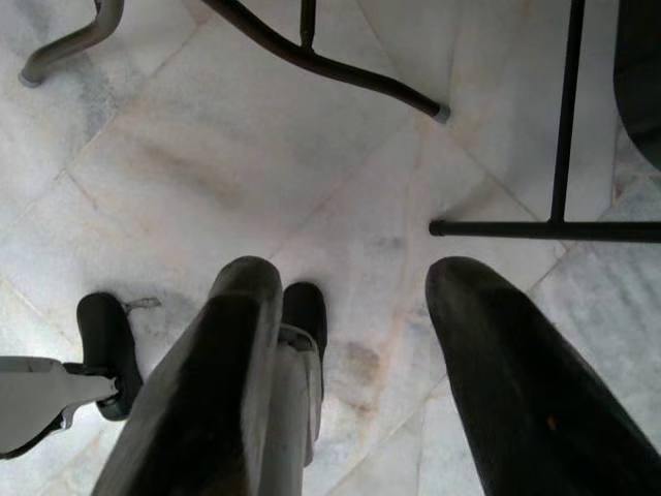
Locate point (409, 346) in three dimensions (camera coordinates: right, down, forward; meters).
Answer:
(0.118, 0.155, 0.630)

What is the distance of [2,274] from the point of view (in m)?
0.659

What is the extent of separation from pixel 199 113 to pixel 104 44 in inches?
7.03

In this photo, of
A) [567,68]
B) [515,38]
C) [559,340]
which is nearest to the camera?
[559,340]

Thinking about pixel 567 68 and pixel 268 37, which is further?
pixel 567 68

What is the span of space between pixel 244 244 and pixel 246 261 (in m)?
0.540

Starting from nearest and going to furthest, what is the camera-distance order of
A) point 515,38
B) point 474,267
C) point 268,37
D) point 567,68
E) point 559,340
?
point 559,340
point 474,267
point 268,37
point 567,68
point 515,38

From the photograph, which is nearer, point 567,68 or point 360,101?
point 567,68

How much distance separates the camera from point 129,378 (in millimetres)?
595

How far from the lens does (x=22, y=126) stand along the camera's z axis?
25.54 inches

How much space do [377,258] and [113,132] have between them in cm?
44.8

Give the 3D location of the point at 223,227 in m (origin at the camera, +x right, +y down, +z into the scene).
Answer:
(-0.163, -0.024, 0.637)

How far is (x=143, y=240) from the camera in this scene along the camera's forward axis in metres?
0.643

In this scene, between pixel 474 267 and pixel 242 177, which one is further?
pixel 242 177

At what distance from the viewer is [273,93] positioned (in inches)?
24.50

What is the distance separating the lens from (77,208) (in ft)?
2.121

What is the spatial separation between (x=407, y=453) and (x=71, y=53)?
71.5 centimetres

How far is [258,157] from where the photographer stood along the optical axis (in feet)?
2.065

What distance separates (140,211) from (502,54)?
59.0cm

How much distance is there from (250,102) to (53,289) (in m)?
0.425

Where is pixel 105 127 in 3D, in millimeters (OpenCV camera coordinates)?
(-346, -178, 640)

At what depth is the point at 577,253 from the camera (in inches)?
24.87

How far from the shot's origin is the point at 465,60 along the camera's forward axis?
24.15 inches
